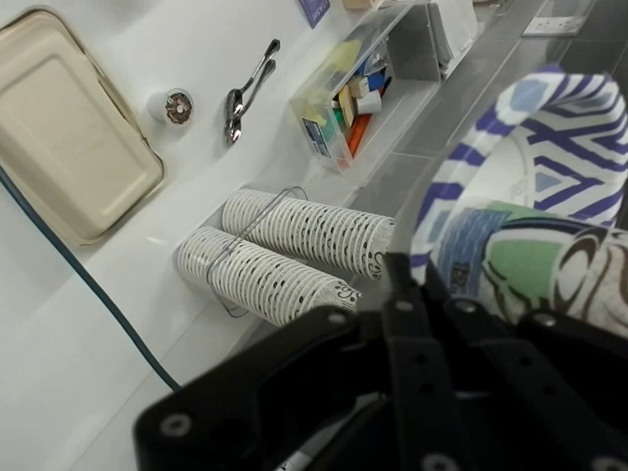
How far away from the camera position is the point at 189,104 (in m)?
0.64

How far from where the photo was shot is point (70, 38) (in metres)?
0.50

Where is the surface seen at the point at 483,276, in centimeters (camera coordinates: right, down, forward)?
(6.3, 1.5, 17.9)

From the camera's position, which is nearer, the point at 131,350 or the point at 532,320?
the point at 532,320

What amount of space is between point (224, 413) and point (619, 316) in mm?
120

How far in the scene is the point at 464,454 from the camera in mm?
71

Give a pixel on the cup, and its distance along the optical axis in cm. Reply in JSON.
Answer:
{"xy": [549, 261], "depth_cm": 16.2}

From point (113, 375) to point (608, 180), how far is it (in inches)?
27.24

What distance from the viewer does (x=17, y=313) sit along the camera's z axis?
582 millimetres

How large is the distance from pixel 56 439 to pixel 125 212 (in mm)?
344

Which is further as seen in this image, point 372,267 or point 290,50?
point 290,50

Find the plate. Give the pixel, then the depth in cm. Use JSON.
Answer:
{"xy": [582, 131], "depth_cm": 20.7}

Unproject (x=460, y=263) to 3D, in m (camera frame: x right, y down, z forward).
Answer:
(0.057, 0.011, 0.186)

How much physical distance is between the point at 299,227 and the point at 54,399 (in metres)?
0.40

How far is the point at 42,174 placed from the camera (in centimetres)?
49.5

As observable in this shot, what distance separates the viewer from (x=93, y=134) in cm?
52.5

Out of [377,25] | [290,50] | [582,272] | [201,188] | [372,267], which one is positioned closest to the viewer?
[582,272]

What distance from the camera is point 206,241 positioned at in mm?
721

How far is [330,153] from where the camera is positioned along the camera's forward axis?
0.88 metres
